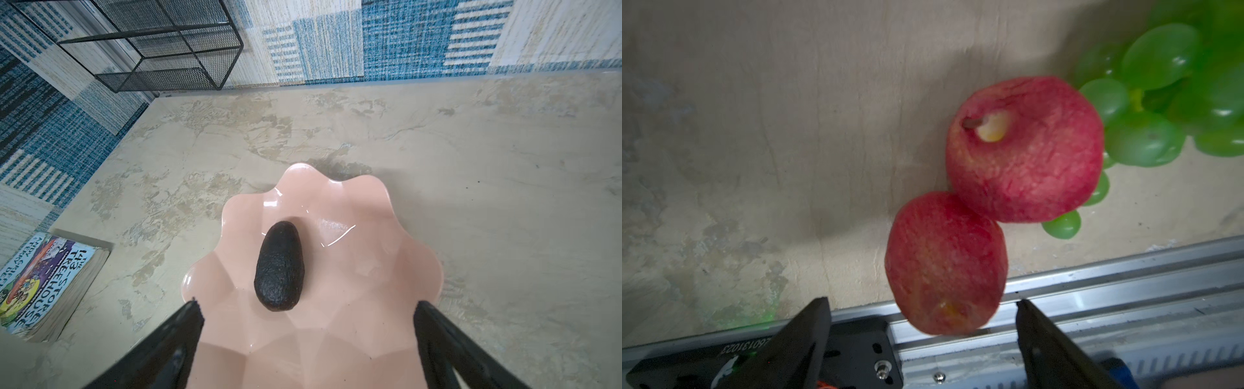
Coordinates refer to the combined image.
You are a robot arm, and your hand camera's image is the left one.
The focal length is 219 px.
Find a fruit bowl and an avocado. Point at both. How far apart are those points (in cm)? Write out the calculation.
Fruit bowl: pixel (369, 262), depth: about 24.1 cm
Avocado: pixel (279, 266), depth: about 23.1 cm
Gap across the image: about 9.8 cm
Depth gap = 24.1 - 23.1 = 1.0 cm
Total distance = sqrt(gap across the image^2 + depth gap^2) = sqrt(9.8^2 + 1.0^2) = 9.9 cm
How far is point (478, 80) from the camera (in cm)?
35.5
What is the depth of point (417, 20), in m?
0.35
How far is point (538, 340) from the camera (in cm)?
19.4
